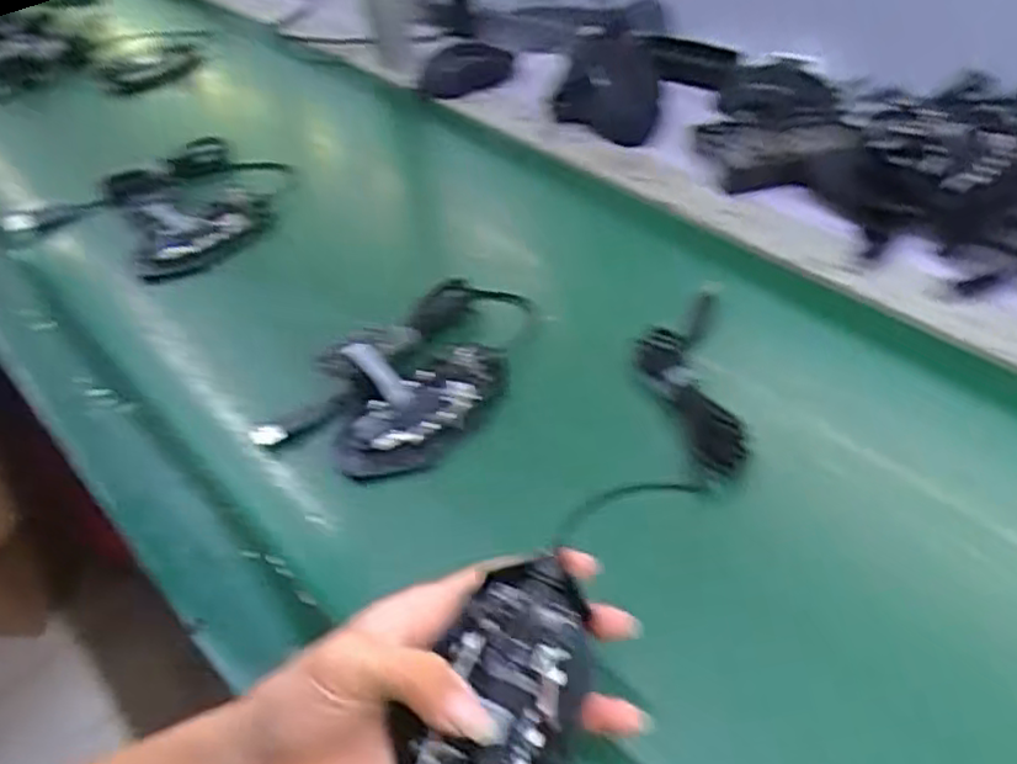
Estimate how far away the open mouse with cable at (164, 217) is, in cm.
66.3
